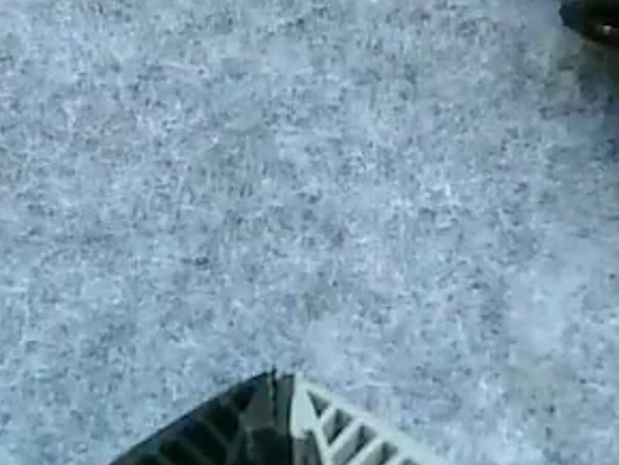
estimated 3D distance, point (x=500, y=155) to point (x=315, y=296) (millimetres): 30
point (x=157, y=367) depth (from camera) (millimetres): 125
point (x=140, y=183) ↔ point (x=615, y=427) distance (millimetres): 68
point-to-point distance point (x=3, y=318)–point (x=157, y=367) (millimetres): 21
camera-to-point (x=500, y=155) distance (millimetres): 126
